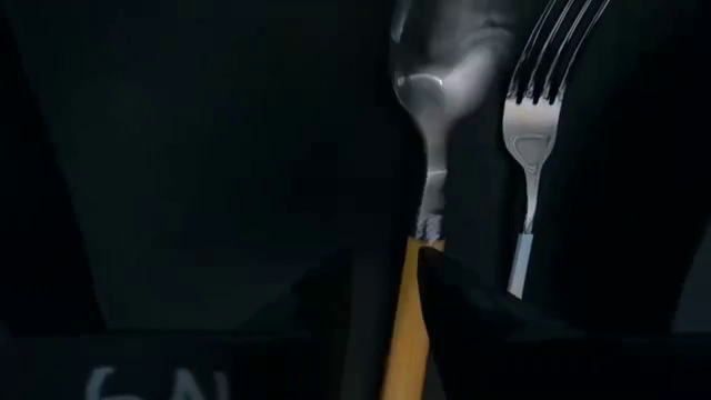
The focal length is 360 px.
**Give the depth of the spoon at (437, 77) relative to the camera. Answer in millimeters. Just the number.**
106

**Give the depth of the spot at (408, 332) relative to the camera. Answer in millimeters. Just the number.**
130

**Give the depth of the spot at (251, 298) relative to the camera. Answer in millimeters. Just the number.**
129

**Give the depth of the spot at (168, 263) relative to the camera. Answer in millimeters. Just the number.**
122

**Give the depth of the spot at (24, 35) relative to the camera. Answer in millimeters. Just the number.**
100

